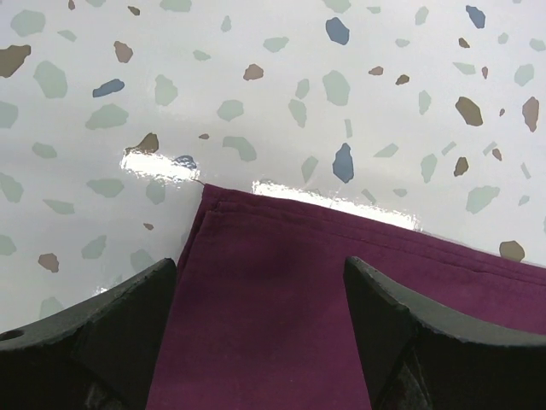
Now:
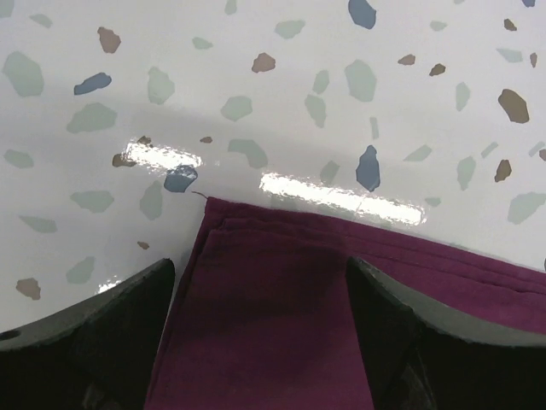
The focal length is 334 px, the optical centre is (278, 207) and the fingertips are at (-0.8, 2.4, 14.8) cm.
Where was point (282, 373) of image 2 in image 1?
[268, 341]
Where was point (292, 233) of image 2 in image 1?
[277, 217]
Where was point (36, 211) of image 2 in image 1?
[57, 195]
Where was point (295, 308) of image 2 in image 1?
[280, 282]
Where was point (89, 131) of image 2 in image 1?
[104, 127]
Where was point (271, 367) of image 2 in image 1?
[259, 335]
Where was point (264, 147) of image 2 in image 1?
[253, 143]
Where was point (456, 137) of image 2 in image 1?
[420, 137]
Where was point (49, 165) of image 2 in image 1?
[70, 156]
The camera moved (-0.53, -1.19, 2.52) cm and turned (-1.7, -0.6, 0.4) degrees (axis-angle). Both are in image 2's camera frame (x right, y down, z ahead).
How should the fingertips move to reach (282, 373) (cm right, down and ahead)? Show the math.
Same point in image 1: (268, 341)
Lens distortion: small
Corrected for the turn = (268, 341) rotated by (1.7, 0.6, -0.4) degrees = (272, 330)
Shift in y = 330 - 373 = -43 px
Pixels from centre = 330 - 207 = 123 px
Depth = (focal length * move down - pixels from centre * move ahead) / shift = (334 * (-1.19) - 123 * 2.52) / (-43) = (-397.46 - 309.96) / (-43) = -707.42 / (-43) = 16.5 cm
Right of the camera = (x - centre x) * depth / focal length = (282 - 278) * 16.5 / 334 = 0.2 cm
Down from the camera = (y - centre y) * depth / focal length = (373 - 207) * 16.5 / 334 = 8.2 cm
Offset = (right, down, depth) - fingertips = (0.2, 8.2, 16.5) - (-0.8, 2.4, 14.8) = (1.0, 5.8, 1.7) cm
Between the fingers? no
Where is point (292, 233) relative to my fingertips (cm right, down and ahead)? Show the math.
Same point in image 1: (277, 217)
Lens distortion: small
Corrected for the turn = (277, 217) rotated by (1.7, 0.6, -0.4) degrees = (281, 207)
Shift in y = 207 - 233 = -26 px
Pixels from centre = 207 - 207 = 0 px
Depth = (focal length * move down - pixels from centre * move ahead) / shift = (334 * (-1.19) - 0 * 2.52) / (-26) = (-397.46 - 0) / (-26) = -397.46 / (-26) = 15.3 cm
Right of the camera = (x - centre x) * depth / focal length = (292 - 278) * 15.3 / 334 = 0.6 cm
Down from the camera = (y - centre y) * depth / focal length = (233 - 207) * 15.3 / 334 = 1.2 cm
Offset = (right, down, depth) - fingertips = (0.6, 1.2, 15.3) - (-0.8, 2.4, 14.8) = (1.4, -1.2, 0.5) cm
Between the fingers? maybe
